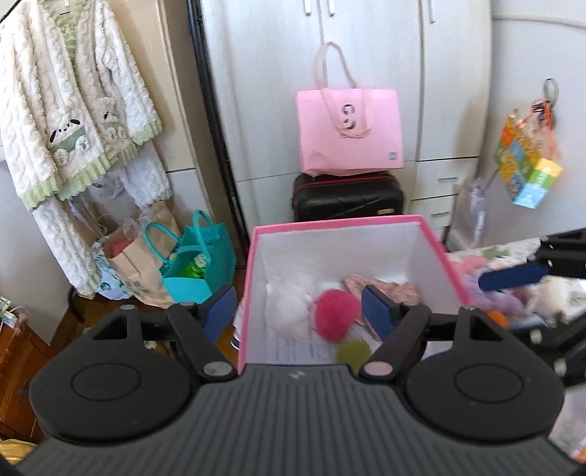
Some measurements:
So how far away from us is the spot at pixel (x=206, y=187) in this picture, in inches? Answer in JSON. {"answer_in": 44.1}
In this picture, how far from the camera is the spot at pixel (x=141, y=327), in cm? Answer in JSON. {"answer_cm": 7.6}
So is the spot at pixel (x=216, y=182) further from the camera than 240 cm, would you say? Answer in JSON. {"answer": false}
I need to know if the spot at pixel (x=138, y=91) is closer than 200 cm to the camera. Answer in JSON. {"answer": true}
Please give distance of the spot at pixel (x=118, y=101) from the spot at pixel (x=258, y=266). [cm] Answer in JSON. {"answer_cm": 78.5}
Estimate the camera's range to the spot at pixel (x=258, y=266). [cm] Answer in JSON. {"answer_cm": 30.5}
